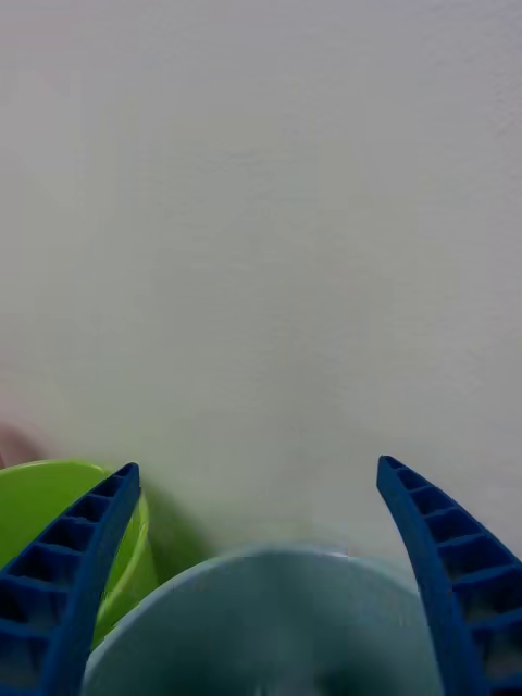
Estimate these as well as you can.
- camera-to-point [344, 458] distance: 209 mm.
- depth at point [332, 317]: 187 mm.
- point [399, 190] distance from viewpoint: 156 mm.
- point [271, 59] z distance from camera: 163 mm.
- point [407, 654] depth (from camera): 187 mm.
- distance camera to point [146, 648]: 190 mm.
- camera depth of point [390, 362]: 180 mm.
